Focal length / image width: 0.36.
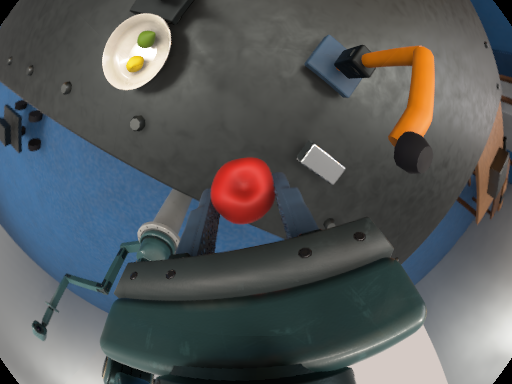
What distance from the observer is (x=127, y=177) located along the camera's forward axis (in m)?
1.40

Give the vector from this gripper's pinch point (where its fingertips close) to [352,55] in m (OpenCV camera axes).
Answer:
(0.179, -0.239, 0.077)

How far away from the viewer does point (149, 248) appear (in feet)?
1.65

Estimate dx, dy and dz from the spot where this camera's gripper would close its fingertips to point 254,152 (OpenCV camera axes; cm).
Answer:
(0.5, -9.9, 30.5)

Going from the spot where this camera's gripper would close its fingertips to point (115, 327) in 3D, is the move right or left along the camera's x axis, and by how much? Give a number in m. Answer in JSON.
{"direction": "left", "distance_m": 0.041}

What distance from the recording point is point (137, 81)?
31.8 cm

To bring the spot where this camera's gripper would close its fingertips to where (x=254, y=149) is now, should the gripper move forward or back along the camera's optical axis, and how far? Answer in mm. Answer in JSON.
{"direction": "forward", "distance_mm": 301}

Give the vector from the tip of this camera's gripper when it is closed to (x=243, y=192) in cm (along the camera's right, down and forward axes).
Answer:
(0.1, 0.2, -2.7)

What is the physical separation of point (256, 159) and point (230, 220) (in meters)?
0.05

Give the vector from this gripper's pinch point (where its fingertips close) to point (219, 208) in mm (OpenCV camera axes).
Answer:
(-16, 12, -30)

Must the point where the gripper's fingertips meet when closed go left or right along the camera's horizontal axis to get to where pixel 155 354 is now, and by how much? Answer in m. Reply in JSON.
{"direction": "left", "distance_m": 0.019}

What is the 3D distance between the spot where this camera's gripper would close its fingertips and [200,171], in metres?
0.35

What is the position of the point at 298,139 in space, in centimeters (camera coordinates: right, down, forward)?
(10.8, -13.4, 44.7)

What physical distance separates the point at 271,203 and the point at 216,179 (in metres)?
0.04

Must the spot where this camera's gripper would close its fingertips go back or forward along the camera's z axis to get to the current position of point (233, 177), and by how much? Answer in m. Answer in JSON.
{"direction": "back", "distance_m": 0.029}

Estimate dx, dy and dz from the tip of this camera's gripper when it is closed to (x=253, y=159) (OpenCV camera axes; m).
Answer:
(0.007, -0.022, -0.025)

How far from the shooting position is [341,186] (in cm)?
52.5

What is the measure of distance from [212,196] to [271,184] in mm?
42

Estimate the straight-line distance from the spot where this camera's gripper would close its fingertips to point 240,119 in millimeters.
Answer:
313

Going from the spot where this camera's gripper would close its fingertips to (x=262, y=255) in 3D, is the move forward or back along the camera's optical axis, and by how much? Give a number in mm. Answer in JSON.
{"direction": "back", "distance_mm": 91}
